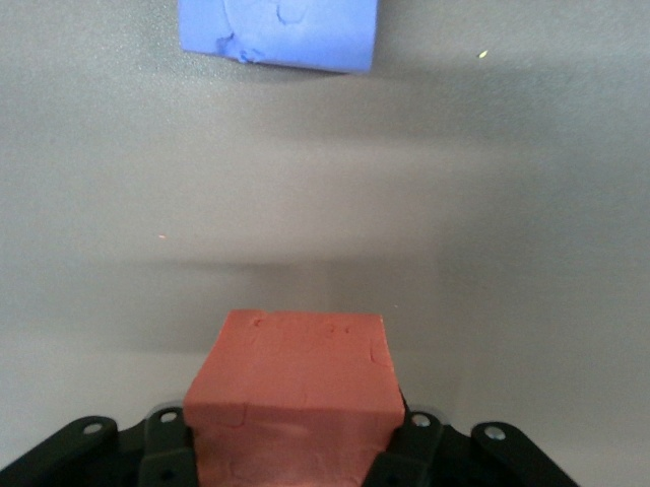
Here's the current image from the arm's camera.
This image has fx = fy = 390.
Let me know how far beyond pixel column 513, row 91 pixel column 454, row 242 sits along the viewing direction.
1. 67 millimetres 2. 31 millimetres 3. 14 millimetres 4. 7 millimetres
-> 2
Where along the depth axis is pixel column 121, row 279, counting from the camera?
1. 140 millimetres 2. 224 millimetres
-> 2
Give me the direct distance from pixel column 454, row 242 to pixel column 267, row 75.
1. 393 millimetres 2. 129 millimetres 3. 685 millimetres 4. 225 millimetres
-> 2
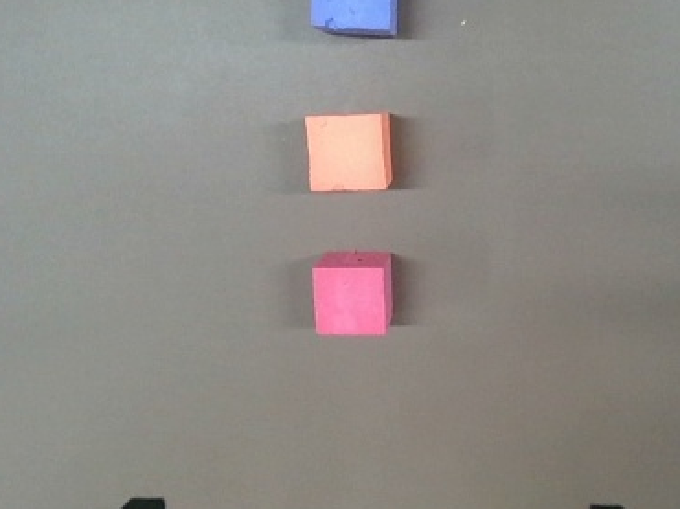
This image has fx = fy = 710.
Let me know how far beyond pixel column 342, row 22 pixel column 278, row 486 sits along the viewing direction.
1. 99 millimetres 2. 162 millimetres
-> 2
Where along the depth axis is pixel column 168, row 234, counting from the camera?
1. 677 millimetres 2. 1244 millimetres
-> 1
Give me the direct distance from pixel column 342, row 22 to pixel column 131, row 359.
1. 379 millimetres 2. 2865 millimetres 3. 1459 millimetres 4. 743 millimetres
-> 1
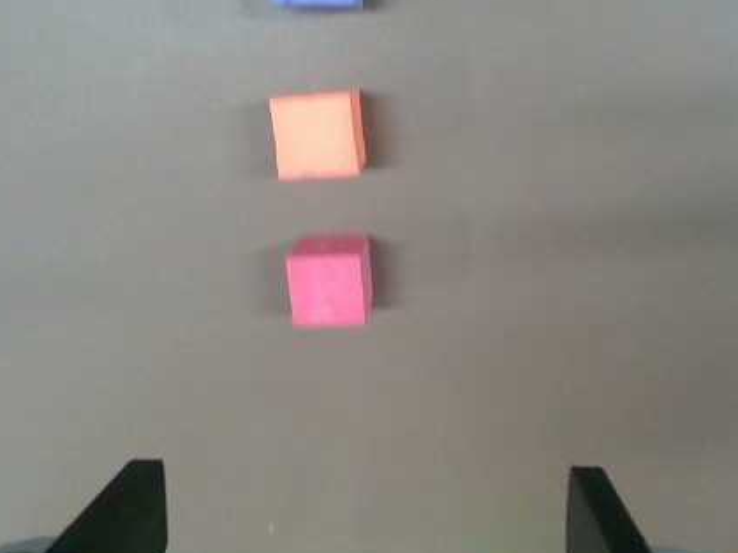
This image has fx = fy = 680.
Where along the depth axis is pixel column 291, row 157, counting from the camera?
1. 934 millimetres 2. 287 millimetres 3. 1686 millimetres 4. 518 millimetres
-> 4
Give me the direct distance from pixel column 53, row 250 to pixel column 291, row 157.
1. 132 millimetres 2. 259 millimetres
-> 2
